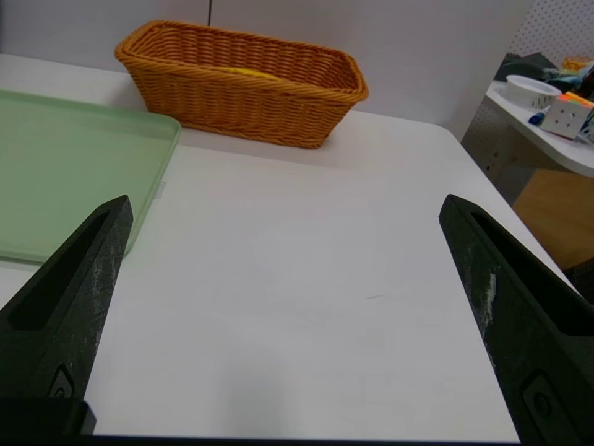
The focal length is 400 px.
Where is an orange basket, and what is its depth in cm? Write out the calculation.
Position in the image: (248, 85)
Endpoints: (123, 64), (354, 104)
Size in pixels = √((354 - 123)² + (104 - 64)²) = 234 px
Actual size ≈ 25.7 cm
Depth = focal length × actual size / size in pixels = 400 × 25.7 / 234 = 43.9 cm
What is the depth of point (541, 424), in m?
0.073
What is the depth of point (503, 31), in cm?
56.8
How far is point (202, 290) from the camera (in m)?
0.299
